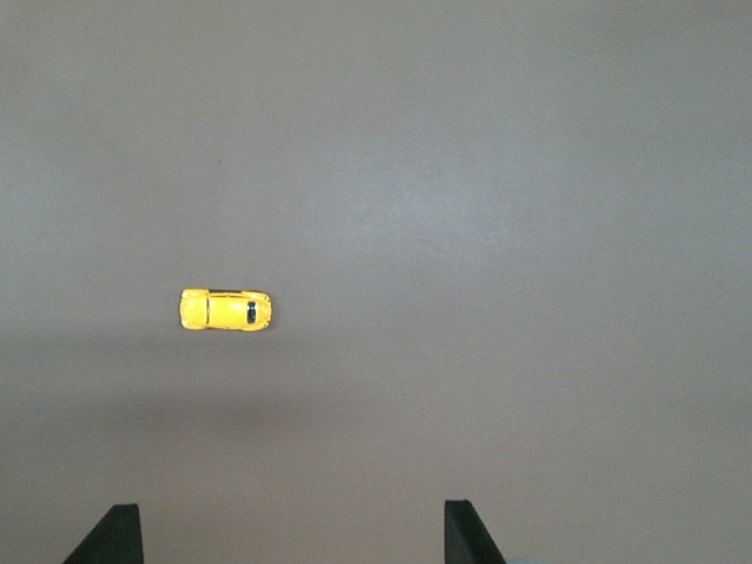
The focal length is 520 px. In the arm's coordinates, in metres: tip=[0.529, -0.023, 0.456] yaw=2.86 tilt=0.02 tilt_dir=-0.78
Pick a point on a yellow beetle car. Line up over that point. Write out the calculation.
Yellow beetle car: at (206, 307)
Where the gripper would land: (323, 332)
Offset right in the image ≈ -0.132 m
Offset up in the image ≈ 0.034 m
Image right, in the arm's axes = (cos(yaw), sin(yaw)) = (cos(2.86), sin(2.86)) = (-0.961, 0.278)
Image up, in the arm's axes = (-sin(yaw), cos(yaw)) = (-0.278, -0.961)
Move = offset right * image right + offset up * image up = -0.132 * (-0.961, 0.278) + 0.034 * (-0.278, -0.961) = (0.117, -0.069) m
Goal = tip + move = (0.529, -0.023) + (0.117, -0.069) = (0.646, -0.092) m
Distance to move = sqrt(0.117^2 + (-0.069)^2) = 0.136 m
Lined up to begin with (within 0.02 m)? 0.136 >= 0.02, so no
